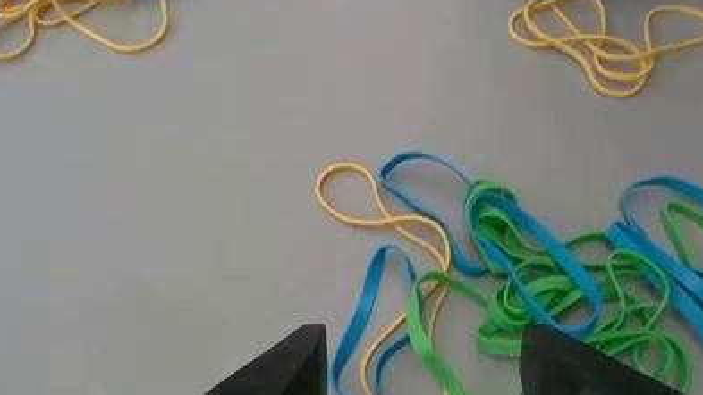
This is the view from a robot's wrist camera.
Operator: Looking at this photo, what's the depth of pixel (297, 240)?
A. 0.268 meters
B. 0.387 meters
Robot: A
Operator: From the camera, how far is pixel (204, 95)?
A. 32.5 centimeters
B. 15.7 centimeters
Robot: A
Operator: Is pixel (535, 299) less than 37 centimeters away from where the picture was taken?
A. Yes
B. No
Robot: A
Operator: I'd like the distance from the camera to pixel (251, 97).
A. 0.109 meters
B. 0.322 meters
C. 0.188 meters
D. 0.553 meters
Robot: B
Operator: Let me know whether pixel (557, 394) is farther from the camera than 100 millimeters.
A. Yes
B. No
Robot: B
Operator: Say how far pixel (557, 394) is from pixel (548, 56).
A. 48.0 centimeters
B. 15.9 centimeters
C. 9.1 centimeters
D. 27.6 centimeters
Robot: D
